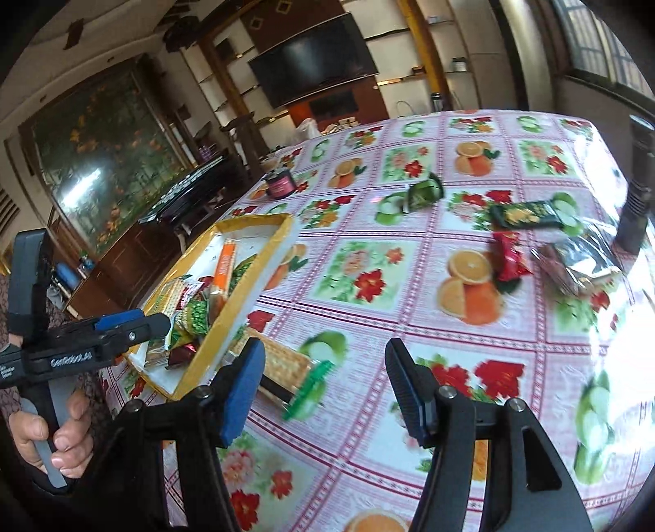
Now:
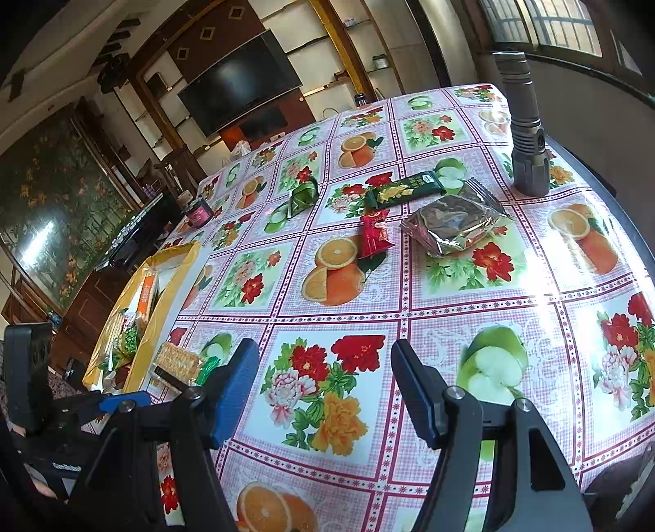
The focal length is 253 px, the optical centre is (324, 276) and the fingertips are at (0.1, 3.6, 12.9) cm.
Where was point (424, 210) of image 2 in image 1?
[558, 245]
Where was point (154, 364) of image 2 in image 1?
[232, 353]
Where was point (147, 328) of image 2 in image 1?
[226, 307]
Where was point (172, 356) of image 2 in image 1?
[264, 349]
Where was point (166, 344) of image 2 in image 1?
[246, 329]
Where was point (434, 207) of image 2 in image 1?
[566, 244]
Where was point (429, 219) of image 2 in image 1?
[565, 256]
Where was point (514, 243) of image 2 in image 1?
[618, 295]
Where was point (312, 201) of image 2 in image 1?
[432, 201]
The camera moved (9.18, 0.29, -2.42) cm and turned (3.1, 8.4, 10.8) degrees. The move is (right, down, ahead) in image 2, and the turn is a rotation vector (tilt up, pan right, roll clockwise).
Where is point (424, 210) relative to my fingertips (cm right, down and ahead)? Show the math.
Same point in image 1: (558, 245)
Lens distortion: too large to triangulate
Depth ≈ 21.0 cm
Right of the camera ≈ 9.0 cm
Down from the camera ≈ -5.9 cm
Offset = (right, down, depth) − fingertips = (9.0, -5.9, 21.0) − (0.1, 3.6, 12.9) = (8.9, -9.5, 8.1) cm
Between the fingers? no
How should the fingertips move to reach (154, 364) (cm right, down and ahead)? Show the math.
Same point in image 1: (232, 353)
Lens distortion: too large to triangulate
Depth ≈ 22.9 cm
Right of the camera ≈ -19.5 cm
Down from the camera ≈ 10.1 cm
Offset = (right, down, depth) − fingertips = (-19.5, 10.1, 22.9) − (0.1, 3.6, 12.9) = (-19.6, 6.5, 10.0) cm
Between the fingers? no
